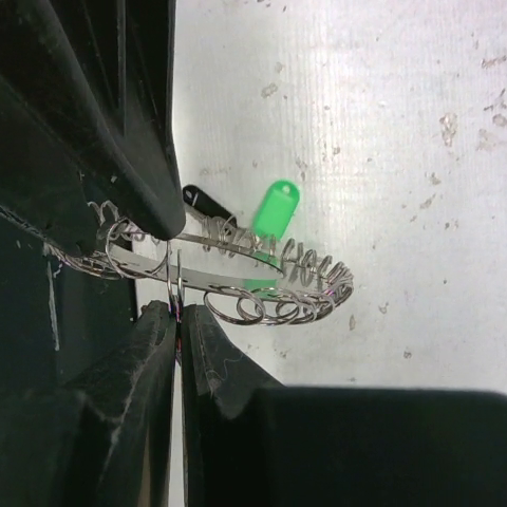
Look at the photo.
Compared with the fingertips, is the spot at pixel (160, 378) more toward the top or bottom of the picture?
Bottom
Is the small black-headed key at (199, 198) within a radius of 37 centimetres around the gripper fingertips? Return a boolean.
True
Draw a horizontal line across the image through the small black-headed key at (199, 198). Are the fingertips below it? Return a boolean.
True
